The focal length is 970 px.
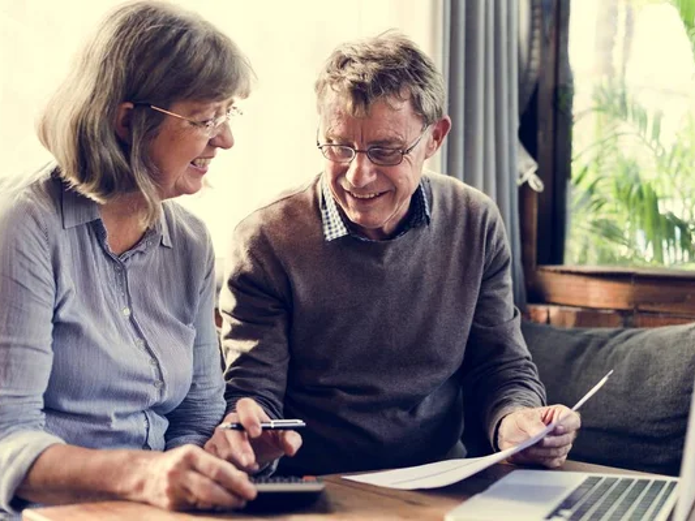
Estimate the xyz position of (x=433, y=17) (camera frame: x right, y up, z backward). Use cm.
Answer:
(23, 66, -263)

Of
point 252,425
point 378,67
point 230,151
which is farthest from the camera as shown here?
point 230,151

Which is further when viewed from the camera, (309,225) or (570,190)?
(570,190)

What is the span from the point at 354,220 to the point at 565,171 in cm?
120

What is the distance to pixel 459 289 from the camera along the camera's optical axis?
193 cm

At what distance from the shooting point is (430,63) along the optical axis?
186cm

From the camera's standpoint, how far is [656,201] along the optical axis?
103 inches

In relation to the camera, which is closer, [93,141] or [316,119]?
[93,141]

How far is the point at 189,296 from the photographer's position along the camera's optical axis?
64.8 inches

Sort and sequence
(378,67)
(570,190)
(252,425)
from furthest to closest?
1. (570,190)
2. (378,67)
3. (252,425)

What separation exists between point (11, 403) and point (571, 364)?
1.42 meters

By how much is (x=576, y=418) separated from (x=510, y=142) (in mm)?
1384

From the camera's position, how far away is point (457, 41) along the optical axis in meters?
2.70

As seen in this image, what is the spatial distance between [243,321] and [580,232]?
4.33 feet

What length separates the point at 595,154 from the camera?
2.75m

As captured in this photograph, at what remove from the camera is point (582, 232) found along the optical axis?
280 centimetres

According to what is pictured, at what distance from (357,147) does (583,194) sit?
1209 mm

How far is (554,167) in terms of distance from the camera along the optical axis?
9.38 ft

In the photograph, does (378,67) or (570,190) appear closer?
(378,67)

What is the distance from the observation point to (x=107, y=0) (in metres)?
2.13

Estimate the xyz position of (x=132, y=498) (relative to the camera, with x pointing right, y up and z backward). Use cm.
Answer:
(-26, -29, -118)

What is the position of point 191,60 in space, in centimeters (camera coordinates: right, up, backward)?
(-24, 31, -150)

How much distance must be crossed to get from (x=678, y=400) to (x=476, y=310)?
0.52 metres
